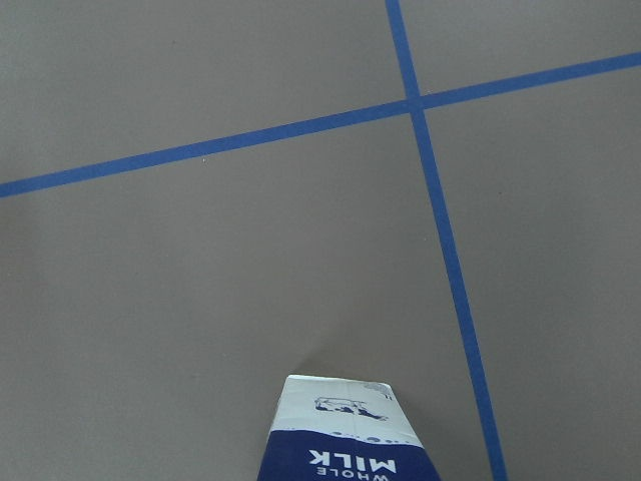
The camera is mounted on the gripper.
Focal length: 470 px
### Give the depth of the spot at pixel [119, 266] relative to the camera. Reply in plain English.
Maybe 34 cm.

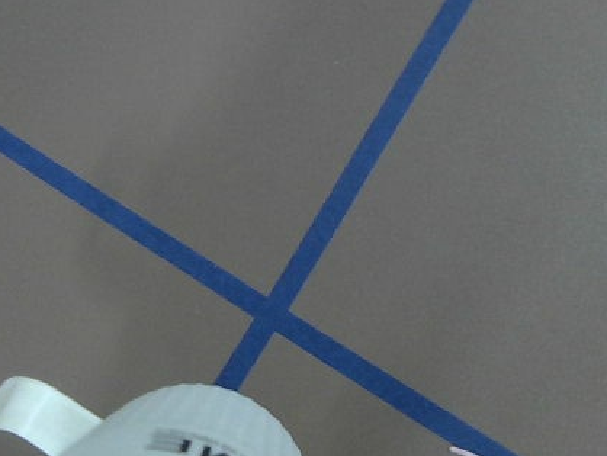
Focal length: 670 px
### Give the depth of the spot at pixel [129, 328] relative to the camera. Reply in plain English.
Maybe 28 cm.

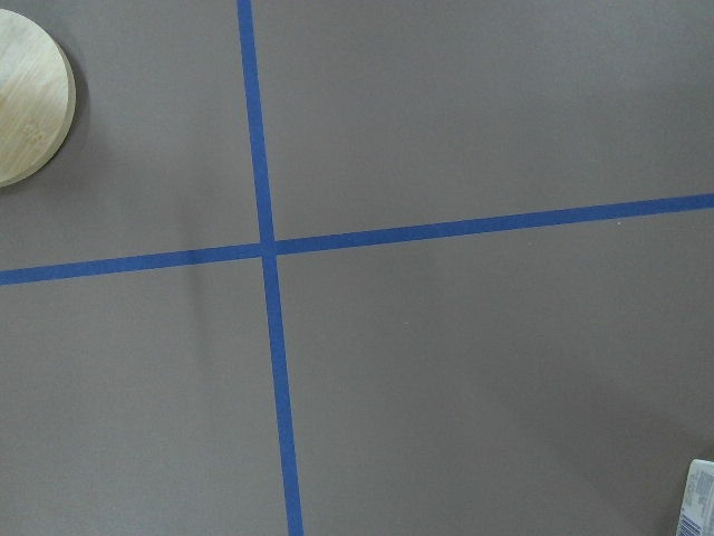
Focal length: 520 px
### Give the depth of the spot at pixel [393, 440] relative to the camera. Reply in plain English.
Maybe 36 cm.

